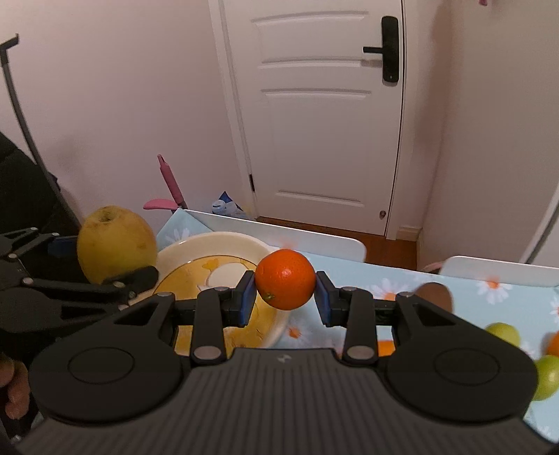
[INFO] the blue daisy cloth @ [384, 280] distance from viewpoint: 29.4cm.
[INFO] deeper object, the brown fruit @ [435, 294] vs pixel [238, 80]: Pixel [238, 80].
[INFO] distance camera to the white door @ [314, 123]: 111.1cm.
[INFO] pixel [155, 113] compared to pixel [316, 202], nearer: Pixel [155, 113].
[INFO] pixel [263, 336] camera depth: 25.1cm.
